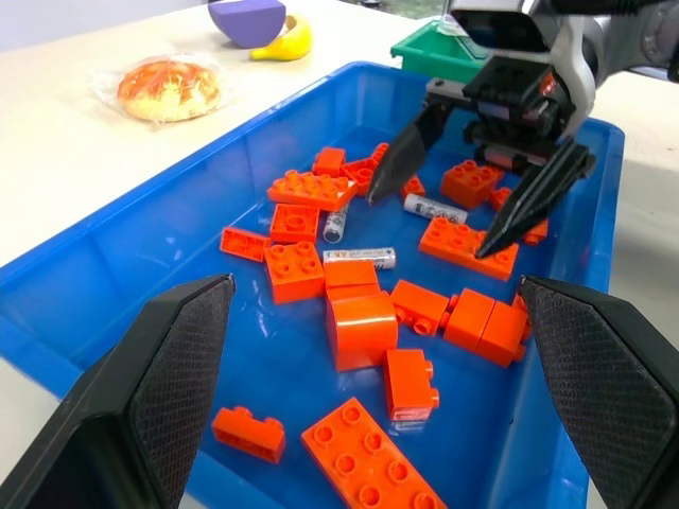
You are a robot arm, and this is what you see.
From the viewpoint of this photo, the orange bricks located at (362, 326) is 202 mm away.
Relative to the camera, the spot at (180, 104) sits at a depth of 394 mm.
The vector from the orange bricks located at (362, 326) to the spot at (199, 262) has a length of 123 mm.
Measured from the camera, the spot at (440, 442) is 191 mm away.
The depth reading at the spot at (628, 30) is 237 mm.
